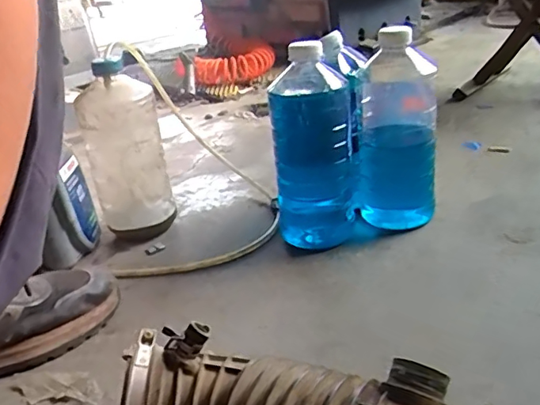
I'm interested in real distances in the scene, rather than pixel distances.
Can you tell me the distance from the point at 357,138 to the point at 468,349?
1.042 feet

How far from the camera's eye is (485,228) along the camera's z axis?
67.2 cm

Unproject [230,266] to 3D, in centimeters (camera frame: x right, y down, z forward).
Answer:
(-5.1, 8.2, 68.7)

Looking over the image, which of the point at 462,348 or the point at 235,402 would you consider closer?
the point at 235,402

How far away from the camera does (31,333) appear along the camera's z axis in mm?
550

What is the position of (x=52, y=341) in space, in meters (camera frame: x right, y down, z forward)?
(-0.230, 0.147, 0.564)

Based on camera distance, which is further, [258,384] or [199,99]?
[199,99]

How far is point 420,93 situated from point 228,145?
1.713 ft

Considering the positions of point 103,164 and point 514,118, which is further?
point 514,118

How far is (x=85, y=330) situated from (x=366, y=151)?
408mm

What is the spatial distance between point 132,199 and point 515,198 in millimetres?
536

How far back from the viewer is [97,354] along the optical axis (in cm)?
56.1

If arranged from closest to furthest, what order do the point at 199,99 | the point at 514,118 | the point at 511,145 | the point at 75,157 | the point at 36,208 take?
1. the point at 36,208
2. the point at 75,157
3. the point at 511,145
4. the point at 514,118
5. the point at 199,99

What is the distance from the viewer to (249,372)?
1.298ft

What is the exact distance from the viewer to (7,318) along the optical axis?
535 millimetres

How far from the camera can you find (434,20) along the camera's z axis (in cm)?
195.7

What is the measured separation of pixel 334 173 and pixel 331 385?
0.35 meters

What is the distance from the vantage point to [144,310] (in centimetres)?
62.5

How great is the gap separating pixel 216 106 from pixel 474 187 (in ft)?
2.56

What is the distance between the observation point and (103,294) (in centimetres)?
60.7

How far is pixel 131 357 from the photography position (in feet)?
1.31

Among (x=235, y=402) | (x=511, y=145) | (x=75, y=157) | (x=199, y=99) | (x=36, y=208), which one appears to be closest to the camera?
(x=235, y=402)

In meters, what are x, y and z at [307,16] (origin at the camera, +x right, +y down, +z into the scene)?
(0.118, -0.583, 1.670)
